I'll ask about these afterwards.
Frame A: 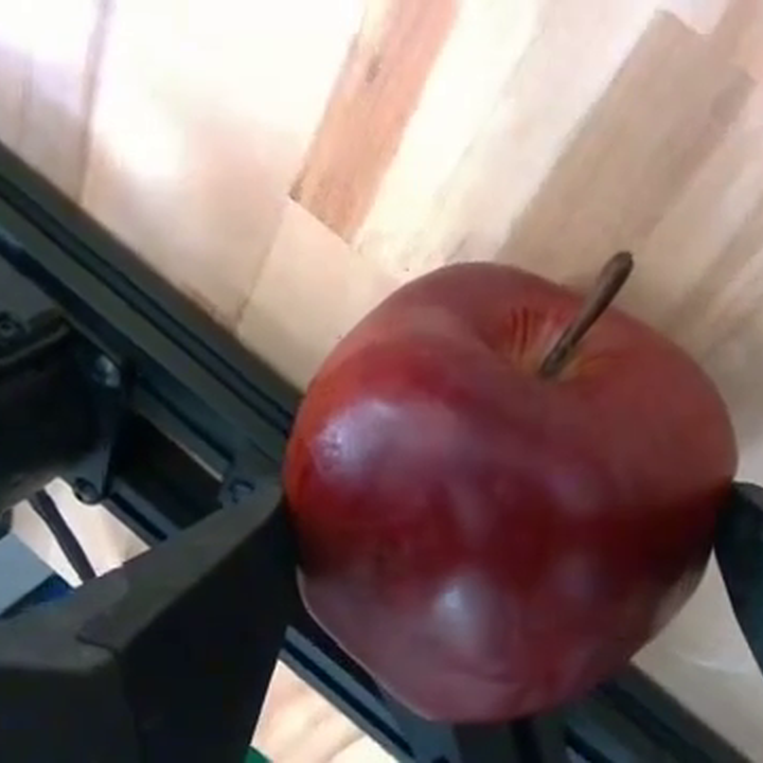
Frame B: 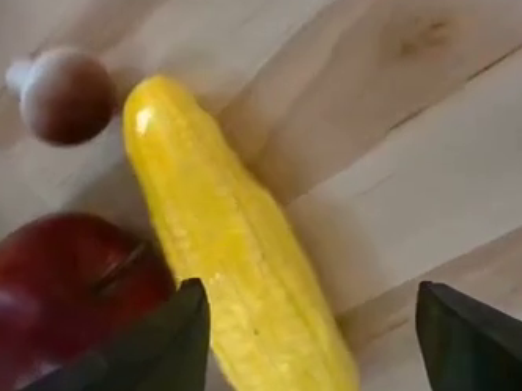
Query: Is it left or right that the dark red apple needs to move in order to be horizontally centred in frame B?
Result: right
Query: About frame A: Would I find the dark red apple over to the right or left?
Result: right
